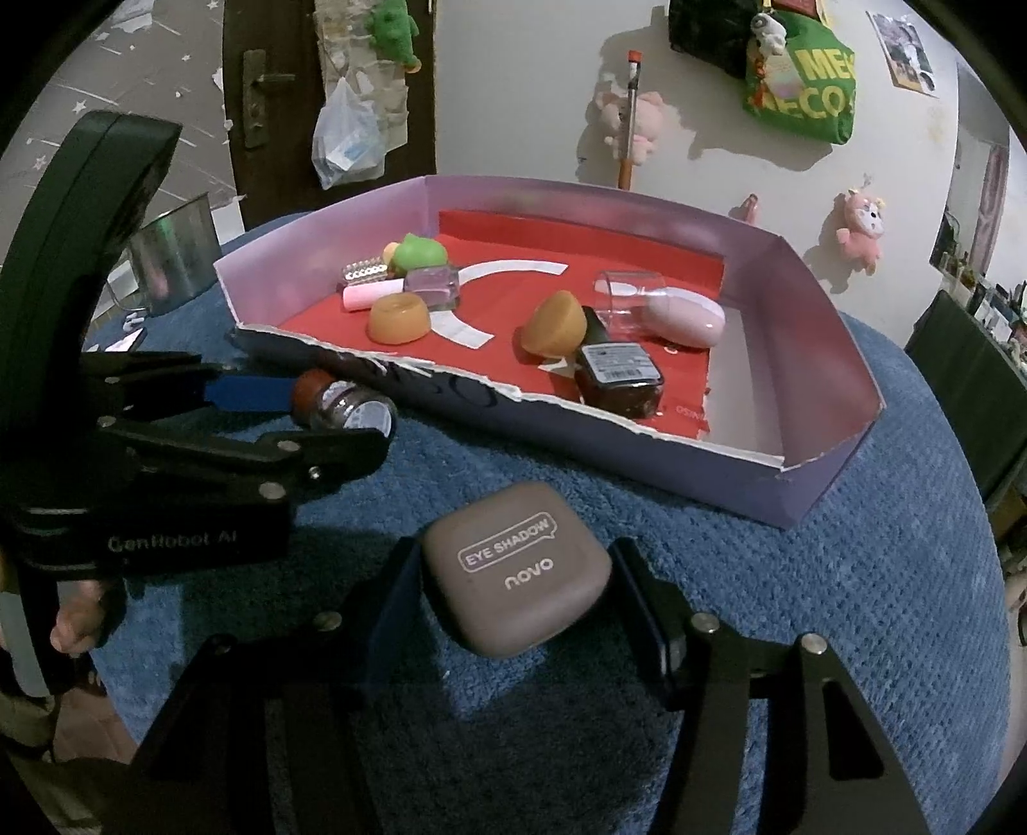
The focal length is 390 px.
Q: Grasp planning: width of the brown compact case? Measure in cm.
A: ~4.7 cm
